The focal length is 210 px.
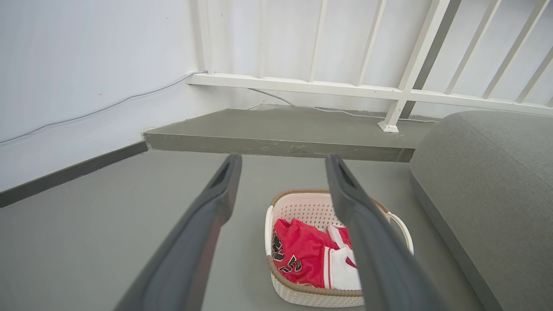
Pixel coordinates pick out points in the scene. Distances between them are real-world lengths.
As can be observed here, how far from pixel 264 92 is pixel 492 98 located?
3.334 feet

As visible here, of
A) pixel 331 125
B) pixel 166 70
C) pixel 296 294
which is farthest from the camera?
pixel 331 125

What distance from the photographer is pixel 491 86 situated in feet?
2.693

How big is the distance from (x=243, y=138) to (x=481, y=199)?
2.226 feet

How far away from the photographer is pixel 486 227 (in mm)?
399

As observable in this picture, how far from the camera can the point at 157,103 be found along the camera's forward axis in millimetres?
743

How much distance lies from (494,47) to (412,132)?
0.485 meters

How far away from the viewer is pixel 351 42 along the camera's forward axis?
0.938 metres

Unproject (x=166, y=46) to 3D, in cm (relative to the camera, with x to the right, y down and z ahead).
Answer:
(-35.1, -32.8, 67.4)

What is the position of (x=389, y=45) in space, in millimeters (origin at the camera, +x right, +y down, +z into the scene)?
(523, -469, 944)

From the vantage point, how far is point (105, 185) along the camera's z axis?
2.129 ft

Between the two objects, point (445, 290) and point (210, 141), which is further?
point (210, 141)

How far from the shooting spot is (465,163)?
46.9cm

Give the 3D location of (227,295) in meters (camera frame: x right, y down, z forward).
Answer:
(-0.103, 0.317, 0.440)

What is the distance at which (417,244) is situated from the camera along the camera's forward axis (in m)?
0.553

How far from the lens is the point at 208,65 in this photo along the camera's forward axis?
0.767 meters

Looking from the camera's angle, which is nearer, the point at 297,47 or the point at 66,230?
the point at 66,230

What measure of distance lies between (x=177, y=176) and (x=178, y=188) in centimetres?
6.1

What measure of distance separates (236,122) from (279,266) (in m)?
0.591

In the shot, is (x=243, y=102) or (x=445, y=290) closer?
(x=445, y=290)

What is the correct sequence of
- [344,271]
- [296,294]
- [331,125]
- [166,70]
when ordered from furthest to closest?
[331,125] → [166,70] → [344,271] → [296,294]

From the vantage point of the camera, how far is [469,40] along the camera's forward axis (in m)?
0.875

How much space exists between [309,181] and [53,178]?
821 mm
